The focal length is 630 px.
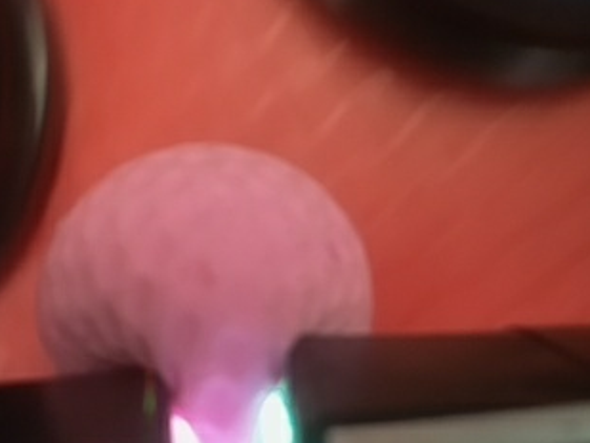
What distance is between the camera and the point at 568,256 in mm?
102

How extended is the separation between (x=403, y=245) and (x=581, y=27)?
0.04 m

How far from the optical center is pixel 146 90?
95 mm

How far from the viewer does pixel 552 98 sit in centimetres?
10.1

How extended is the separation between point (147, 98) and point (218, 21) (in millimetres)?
16

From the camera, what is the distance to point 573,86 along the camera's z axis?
0.10 m

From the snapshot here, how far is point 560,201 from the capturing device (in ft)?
0.33

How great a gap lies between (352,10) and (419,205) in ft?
0.10

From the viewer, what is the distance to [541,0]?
0.259 ft

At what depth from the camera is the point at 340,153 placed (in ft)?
0.32

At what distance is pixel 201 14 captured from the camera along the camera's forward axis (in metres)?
0.10

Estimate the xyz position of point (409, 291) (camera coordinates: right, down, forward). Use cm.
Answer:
(1.8, 1.1, 10.0)

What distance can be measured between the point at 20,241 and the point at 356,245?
0.166 ft

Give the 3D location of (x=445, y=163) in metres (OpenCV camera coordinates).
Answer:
(0.023, -0.009, 0.100)

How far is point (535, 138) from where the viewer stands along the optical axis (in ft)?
0.33

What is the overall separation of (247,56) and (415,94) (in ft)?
0.09

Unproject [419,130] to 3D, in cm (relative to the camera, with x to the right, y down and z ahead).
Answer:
(1.9, -1.4, 9.9)
